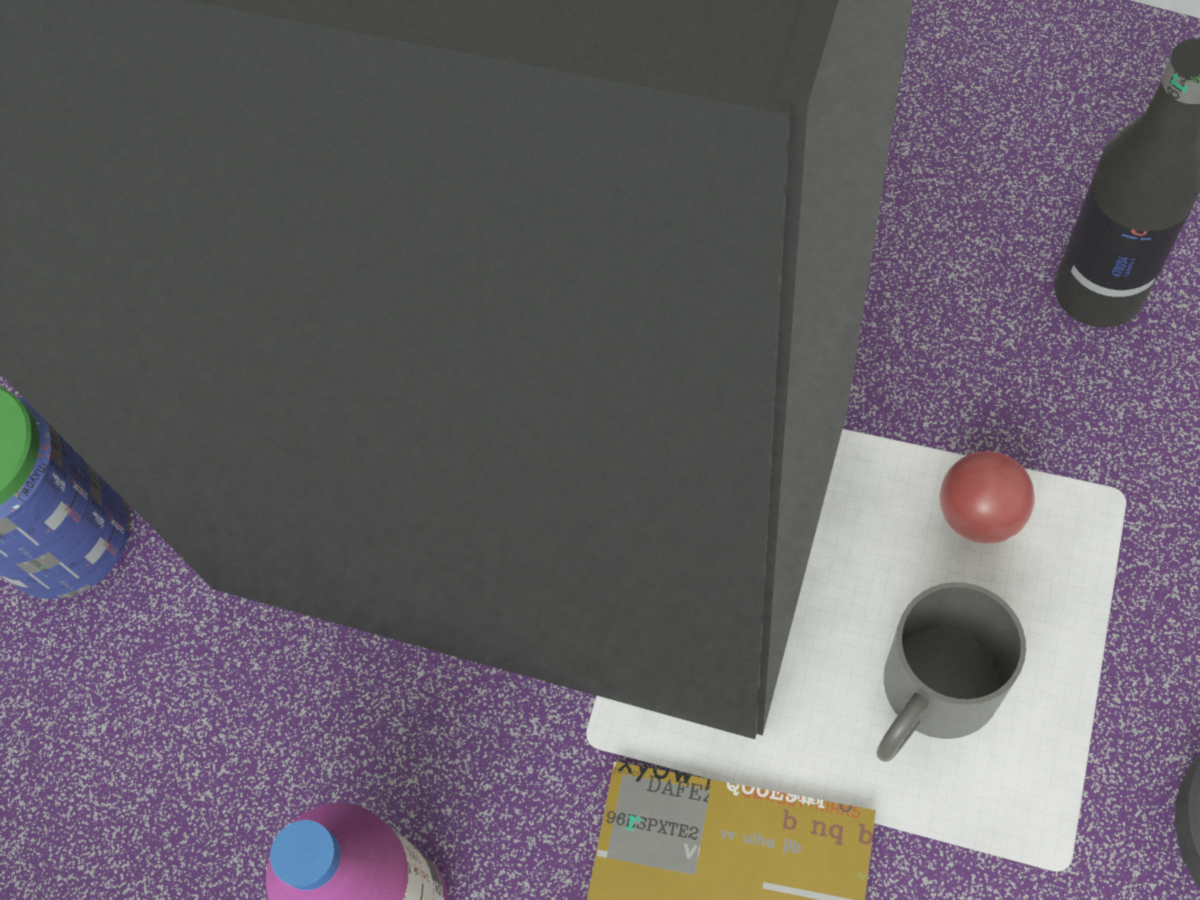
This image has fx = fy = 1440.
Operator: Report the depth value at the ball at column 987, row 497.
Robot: 0.854m
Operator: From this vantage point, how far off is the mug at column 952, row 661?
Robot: 0.865m
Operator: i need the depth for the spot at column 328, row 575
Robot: 0.811m
